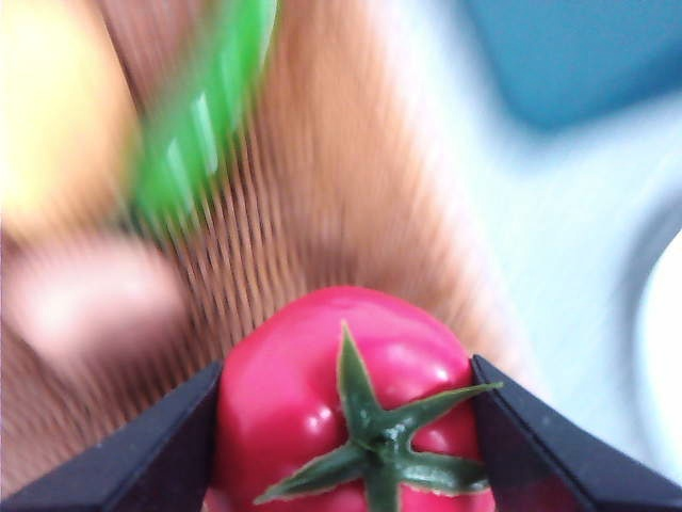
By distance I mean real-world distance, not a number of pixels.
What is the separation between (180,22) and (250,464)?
8.00 inches

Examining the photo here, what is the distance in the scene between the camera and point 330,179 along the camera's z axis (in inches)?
9.05

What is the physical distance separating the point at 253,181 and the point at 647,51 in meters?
0.237

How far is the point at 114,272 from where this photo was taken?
0.178 meters

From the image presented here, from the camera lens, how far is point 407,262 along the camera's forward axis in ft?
0.663

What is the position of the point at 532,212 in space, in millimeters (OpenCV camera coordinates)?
(97, -23, 257)

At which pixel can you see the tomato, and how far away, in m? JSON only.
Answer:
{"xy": [341, 395], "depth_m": 0.106}

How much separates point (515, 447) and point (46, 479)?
80 millimetres

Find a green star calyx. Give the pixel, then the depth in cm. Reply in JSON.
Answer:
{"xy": [376, 442], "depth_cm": 10.3}

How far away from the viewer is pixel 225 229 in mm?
225

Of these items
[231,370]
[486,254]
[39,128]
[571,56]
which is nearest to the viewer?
[231,370]

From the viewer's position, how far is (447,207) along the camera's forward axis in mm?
195

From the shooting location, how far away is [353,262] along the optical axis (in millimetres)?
227

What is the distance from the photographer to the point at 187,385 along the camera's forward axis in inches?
4.23

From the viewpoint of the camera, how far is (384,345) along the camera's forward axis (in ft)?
0.378

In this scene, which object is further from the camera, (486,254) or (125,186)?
(486,254)

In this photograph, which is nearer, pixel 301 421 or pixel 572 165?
pixel 301 421

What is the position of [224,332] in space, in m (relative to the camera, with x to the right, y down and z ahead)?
(-0.056, 0.034, 0.218)
